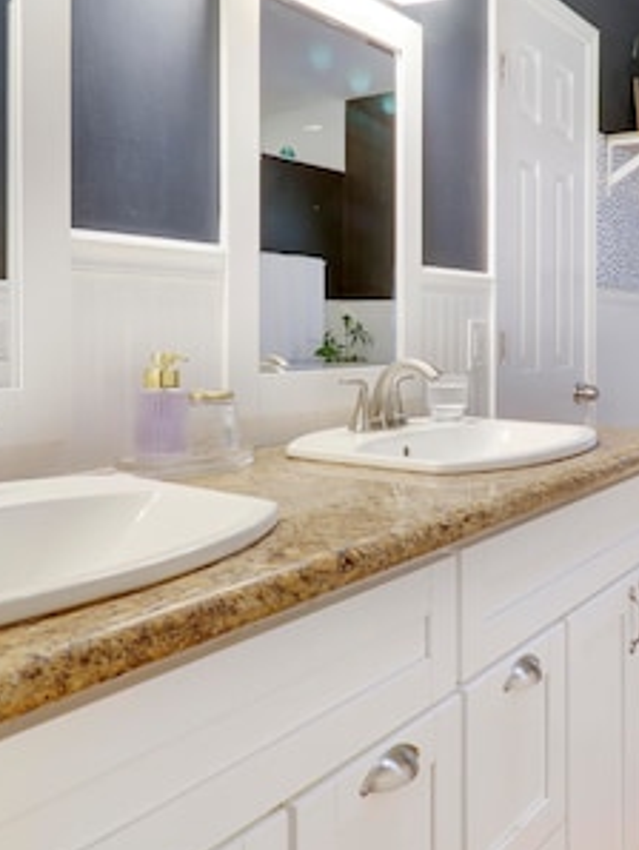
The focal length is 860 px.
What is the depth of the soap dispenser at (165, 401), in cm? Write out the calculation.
Edge pixels: (163, 351), (157, 464)
True span ~ 16.9 cm
Span in the image = sqrt((163 - 157)**2 + (464 - 351)**2) = 113 px
Depth = focal length * true span / span in the image = 860 * 16.9 / 113 = 128.6 cm
